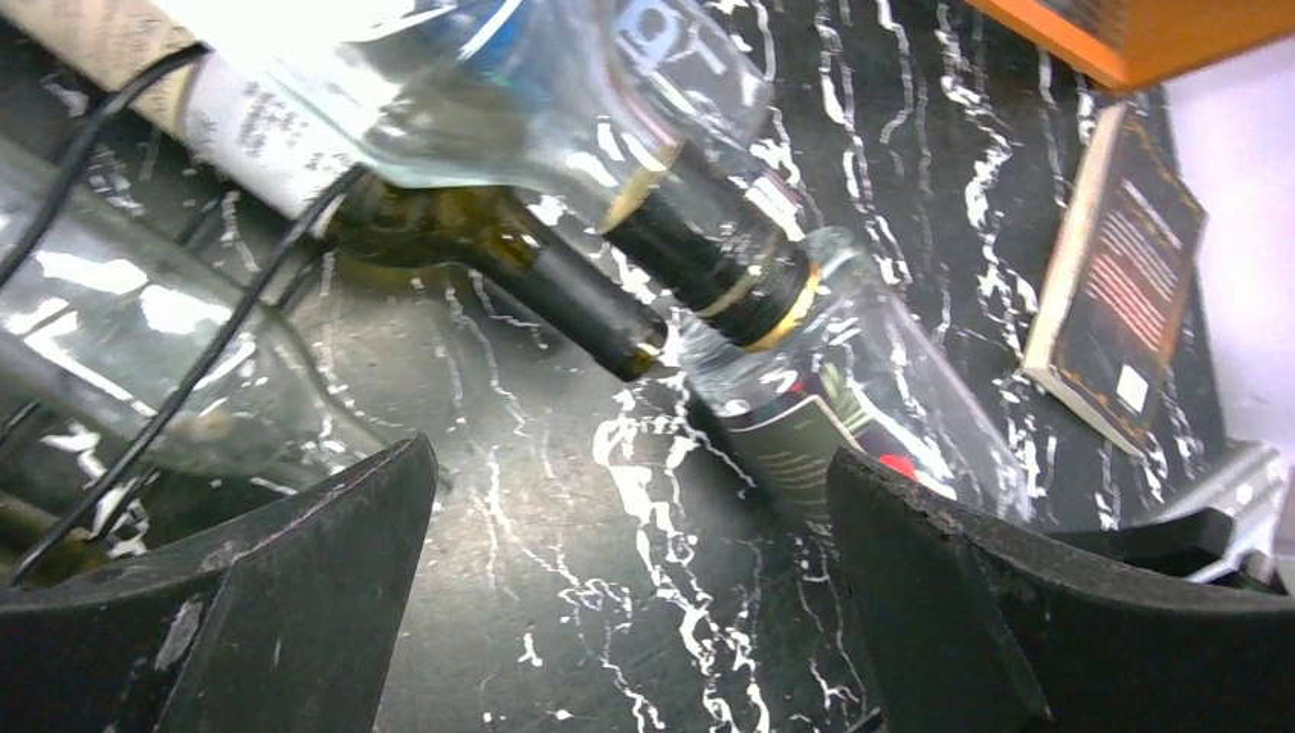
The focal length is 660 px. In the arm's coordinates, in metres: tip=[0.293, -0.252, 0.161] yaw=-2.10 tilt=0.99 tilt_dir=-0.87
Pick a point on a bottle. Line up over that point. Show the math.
Bottle: at (115, 304)
Going straight down, the gripper lands at: (471, 424)
Gap right in the image ≈ -0.110 m
Gap up in the image ≈ 0.036 m
Image right, in the arm's axes = (cos(yaw), sin(yaw)) = (cos(-2.10), sin(-2.10)) = (-0.505, -0.863)
Image up, in the arm's axes = (-sin(yaw), cos(yaw)) = (0.863, -0.505)
Move = gap right × image right + gap up × image up = -0.110 × (-0.505, -0.863) + 0.036 × (0.863, -0.505) = (0.087, 0.077) m
Goal = tip + move = (0.293, -0.252) + (0.087, 0.077) = (0.380, -0.175) m
Length of the move = √(0.087² + 0.077²) = 0.116 m
Lined up to begin with (within 0.02 m)? 0.116 ≥ 0.02, so no
